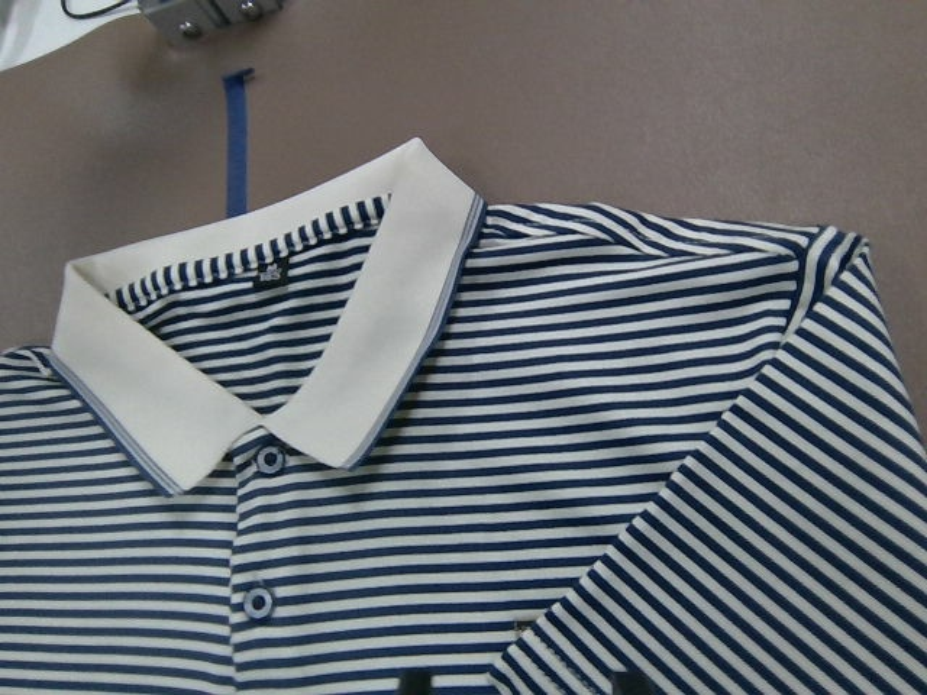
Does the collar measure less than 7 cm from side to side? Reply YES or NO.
NO
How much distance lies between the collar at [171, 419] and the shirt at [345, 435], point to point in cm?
7.6 cm
